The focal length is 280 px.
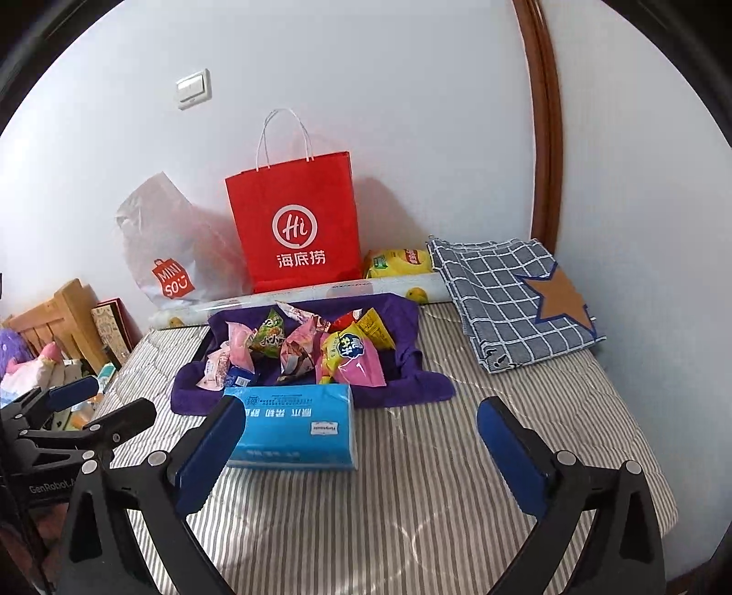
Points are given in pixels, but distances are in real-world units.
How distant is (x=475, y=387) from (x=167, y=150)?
79.6 centimetres

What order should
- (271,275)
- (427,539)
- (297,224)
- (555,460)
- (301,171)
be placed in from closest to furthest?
(555,460) < (427,539) < (301,171) < (297,224) < (271,275)

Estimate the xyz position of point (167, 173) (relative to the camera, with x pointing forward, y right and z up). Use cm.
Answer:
(49.6, -47.2, 35.1)

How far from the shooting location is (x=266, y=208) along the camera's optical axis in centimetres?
45.5

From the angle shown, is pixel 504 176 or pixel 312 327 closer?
pixel 312 327

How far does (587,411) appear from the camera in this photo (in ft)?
0.889

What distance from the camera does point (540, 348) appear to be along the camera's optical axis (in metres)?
0.346

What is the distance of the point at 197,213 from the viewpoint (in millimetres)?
472

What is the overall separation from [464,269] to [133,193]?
0.616 metres

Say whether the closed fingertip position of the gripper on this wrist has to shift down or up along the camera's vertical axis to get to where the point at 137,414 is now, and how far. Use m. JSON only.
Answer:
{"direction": "down", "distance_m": 0.018}

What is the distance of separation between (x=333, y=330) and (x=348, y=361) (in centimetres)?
8.8

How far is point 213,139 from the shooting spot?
471 mm

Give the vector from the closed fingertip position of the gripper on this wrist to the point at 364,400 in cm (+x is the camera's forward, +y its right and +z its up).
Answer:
(19.6, 0.3, -6.2)

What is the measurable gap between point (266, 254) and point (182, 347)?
24.9 centimetres

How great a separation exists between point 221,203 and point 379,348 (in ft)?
1.624

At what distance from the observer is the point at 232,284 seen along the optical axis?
53.9 cm

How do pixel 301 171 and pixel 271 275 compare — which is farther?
pixel 271 275

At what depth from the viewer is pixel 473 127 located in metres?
0.479

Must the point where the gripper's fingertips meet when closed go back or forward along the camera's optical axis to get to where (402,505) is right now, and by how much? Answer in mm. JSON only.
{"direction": "forward", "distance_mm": 99}

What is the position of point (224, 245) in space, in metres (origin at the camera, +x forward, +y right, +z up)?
(0.530, -0.289, 0.153)

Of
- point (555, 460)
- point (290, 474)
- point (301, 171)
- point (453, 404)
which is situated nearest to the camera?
point (555, 460)

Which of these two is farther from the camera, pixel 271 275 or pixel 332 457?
pixel 271 275

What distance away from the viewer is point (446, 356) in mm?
398

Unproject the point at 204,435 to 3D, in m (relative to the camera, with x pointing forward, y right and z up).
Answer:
(0.078, -0.053, -0.039)

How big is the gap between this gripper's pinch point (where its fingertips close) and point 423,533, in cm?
18.8

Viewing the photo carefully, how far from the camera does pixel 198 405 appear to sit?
324mm

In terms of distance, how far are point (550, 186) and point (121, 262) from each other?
118.5 cm
